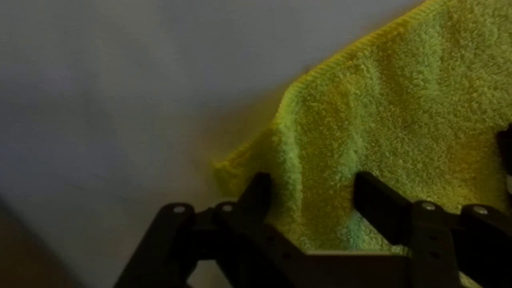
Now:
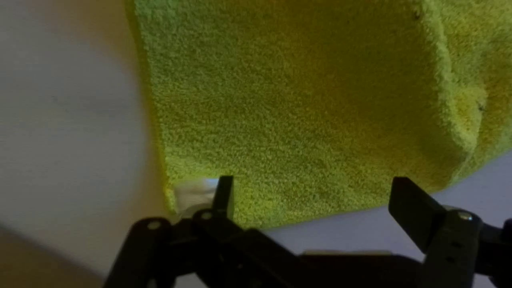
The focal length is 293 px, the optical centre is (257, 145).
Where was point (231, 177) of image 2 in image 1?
on the gripper
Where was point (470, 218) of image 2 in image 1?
on the gripper
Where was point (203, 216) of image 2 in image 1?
on the gripper
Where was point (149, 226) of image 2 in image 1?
on the gripper
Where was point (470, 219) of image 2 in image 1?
on the gripper
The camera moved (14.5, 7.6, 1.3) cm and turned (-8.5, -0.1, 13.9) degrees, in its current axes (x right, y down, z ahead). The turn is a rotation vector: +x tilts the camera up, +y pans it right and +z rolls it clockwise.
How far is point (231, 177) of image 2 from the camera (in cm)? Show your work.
Same point in image 1: it moves with the camera, so can't triangulate
Depth ≈ 15.3 cm
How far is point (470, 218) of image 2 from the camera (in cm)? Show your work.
Same point in image 1: it moves with the camera, so can't triangulate
Depth ≈ 11.3 cm
